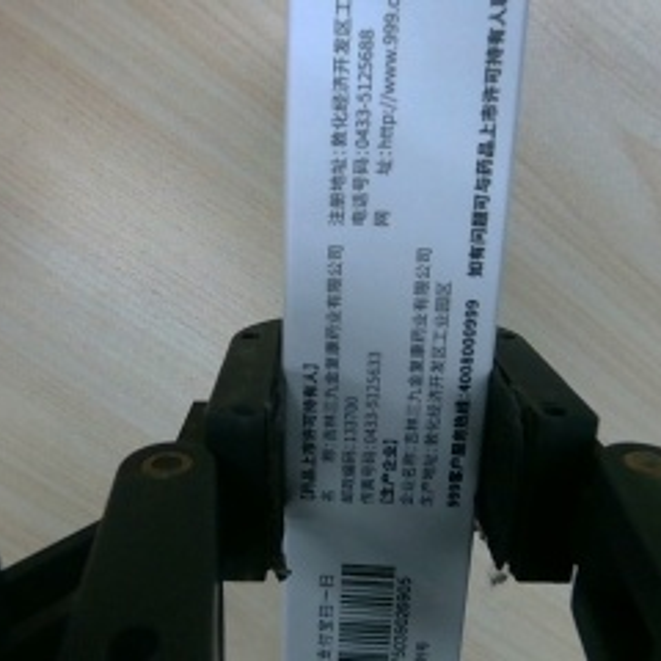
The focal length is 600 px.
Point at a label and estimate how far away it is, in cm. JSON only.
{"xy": [403, 67], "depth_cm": 6.0}
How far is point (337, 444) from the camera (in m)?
0.07
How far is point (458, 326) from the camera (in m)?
0.07
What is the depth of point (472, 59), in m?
0.06
